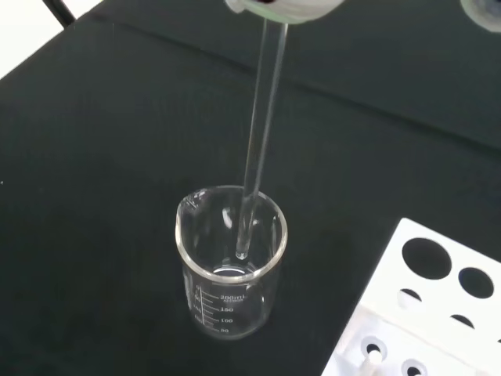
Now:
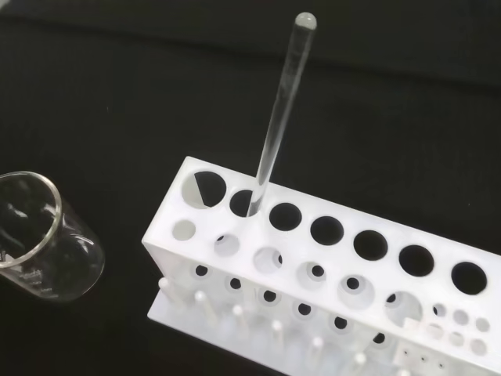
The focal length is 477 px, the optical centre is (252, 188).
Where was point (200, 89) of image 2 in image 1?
[373, 160]
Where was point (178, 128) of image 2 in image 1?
[348, 193]
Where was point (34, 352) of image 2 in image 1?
out of view
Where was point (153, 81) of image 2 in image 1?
[325, 142]
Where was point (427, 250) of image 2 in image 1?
out of view
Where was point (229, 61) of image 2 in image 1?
[404, 140]
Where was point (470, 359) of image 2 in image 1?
out of view
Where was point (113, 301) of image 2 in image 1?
[272, 359]
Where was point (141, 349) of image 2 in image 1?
out of view
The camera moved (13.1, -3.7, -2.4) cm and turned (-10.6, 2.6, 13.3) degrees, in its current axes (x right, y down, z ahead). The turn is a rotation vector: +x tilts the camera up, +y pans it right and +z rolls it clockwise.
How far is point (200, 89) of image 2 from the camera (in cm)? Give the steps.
In image 1: (373, 160)
Lens distortion: small
With the camera's turn undone = (373, 160) rotated by (10.6, -2.6, -13.3) degrees = (334, 45)
Disparity in x = 334 - 200 = 134 px
Pixels from centre = 334 - 252 = 82 px
Depth = (focal length * move right - pixels from centre * move ahead) / disparity = (477 * 13.1 - 82 * (-2.4)) / 134 = (6248.7 - (-196.8)) / 134 = 6445.5 / 134 = 48.1 cm
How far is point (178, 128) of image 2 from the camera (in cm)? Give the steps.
In image 1: (348, 193)
Lens distortion: small
With the camera's turn undone = (348, 193) rotated by (10.6, -2.6, -13.3) degrees = (316, 85)
Disparity in x = 316 - 178 = 138 px
Pixels from centre = 316 - 252 = 64 px
Depth = (focal length * move right - pixels from centre * move ahead) / disparity = (477 * 13.1 - 64 * (-2.4)) / 138 = (6248.7 - (-153.6)) / 138 = 6402.3 / 138 = 46.4 cm
